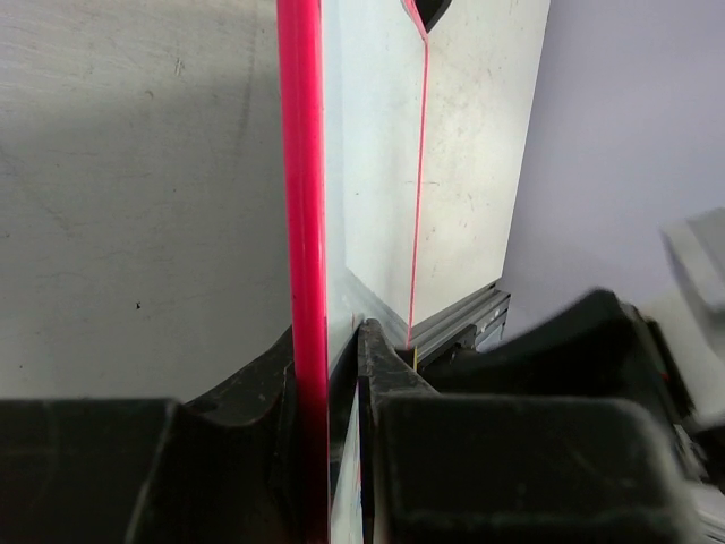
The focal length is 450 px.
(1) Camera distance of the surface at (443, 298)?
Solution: approximately 21.8 in
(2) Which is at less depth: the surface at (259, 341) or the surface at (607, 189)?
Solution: the surface at (259, 341)
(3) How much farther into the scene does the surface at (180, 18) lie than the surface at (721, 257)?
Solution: approximately 1.4 in
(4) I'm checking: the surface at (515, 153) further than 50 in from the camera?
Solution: nope
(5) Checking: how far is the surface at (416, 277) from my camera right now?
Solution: approximately 18.4 in
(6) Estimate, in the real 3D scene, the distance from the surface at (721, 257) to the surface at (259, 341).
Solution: approximately 9.2 in
